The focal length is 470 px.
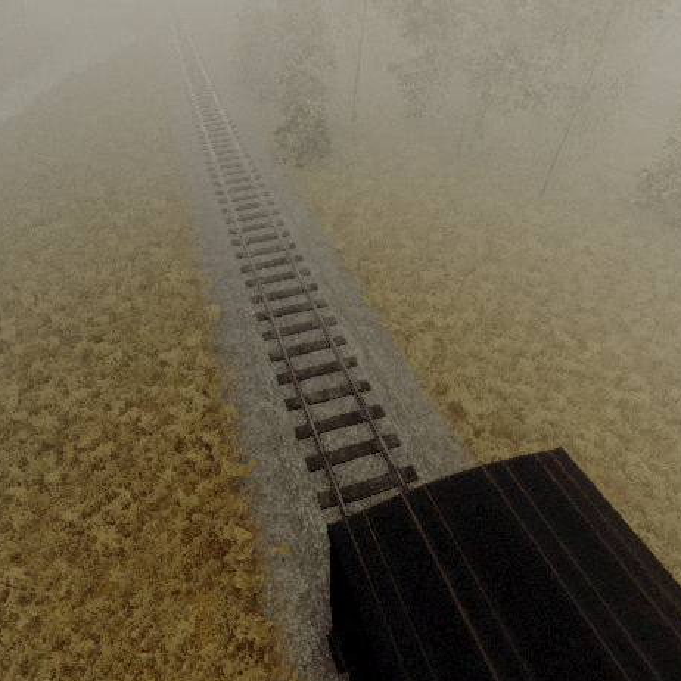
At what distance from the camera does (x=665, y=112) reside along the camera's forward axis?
3072cm

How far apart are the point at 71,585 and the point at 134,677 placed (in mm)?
2346

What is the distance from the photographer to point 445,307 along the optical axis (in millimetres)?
17451

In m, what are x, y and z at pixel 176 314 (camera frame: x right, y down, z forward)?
(-6.05, -0.97, 16.73)

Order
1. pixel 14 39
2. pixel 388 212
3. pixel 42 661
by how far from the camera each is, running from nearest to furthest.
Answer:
1. pixel 42 661
2. pixel 388 212
3. pixel 14 39

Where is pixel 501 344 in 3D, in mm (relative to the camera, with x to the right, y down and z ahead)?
(5078, 71, 15656)

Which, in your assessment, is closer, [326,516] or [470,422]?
[326,516]

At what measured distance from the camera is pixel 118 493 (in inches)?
459

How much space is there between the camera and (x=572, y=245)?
19743 mm

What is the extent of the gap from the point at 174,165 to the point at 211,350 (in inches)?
587

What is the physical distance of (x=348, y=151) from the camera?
27.5 meters

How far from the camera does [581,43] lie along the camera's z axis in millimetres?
19779

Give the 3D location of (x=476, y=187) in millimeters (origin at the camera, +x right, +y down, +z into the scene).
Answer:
(6610, -7574, 23620)

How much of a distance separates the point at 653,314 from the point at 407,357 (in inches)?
344

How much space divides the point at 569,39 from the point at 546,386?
1519 cm

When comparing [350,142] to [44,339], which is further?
[350,142]

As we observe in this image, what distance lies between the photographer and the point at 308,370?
1426 centimetres

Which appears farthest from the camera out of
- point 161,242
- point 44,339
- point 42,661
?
point 161,242

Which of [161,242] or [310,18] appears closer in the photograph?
[161,242]

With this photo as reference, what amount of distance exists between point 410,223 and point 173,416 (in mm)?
13443
